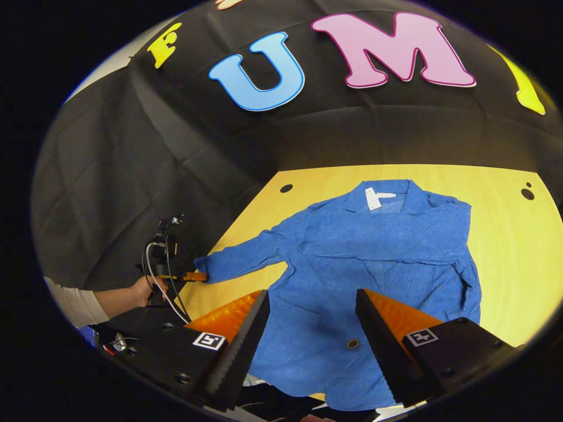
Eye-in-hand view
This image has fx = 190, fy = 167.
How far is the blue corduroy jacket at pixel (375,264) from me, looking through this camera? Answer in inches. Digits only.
12.8
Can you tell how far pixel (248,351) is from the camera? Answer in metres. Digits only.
0.076
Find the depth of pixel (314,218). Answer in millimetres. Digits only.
536
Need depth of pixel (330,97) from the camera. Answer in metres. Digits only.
0.458
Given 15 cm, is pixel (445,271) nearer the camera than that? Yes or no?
No
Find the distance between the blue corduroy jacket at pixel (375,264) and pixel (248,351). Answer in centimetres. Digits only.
32.4
